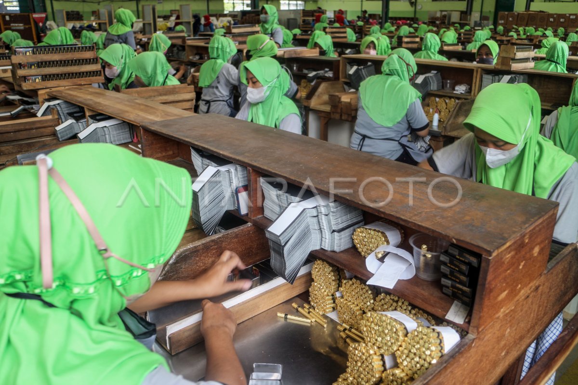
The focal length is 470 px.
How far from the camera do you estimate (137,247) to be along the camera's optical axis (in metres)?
1.03

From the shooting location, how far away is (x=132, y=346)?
1051 mm

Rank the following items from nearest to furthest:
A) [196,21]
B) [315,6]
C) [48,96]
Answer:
1. [48,96]
2. [196,21]
3. [315,6]

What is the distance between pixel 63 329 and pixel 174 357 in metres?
0.79

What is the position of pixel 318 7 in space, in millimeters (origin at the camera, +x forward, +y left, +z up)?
(29578, -1847, 11548)

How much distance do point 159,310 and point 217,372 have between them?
732mm

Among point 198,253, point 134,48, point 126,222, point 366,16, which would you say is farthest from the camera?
point 366,16

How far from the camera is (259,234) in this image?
2100mm

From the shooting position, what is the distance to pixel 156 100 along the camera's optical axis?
4340mm

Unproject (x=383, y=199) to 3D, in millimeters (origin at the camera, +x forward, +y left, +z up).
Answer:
(1492, -296, -22)

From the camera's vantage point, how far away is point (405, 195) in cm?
153

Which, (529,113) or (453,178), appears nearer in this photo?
(453,178)

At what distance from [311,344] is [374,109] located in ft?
8.20

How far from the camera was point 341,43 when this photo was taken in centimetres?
1122

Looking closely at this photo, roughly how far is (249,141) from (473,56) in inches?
306

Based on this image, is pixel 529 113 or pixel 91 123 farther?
pixel 91 123

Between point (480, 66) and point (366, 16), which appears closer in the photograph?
point (480, 66)

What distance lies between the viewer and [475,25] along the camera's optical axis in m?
16.9

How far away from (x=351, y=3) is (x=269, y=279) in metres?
30.2

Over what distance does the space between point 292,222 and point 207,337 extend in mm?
476

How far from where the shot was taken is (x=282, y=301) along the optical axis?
6.59 feet

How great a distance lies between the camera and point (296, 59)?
813 centimetres

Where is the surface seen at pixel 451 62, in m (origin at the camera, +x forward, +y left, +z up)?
(5.46, -1.87, 1.50)
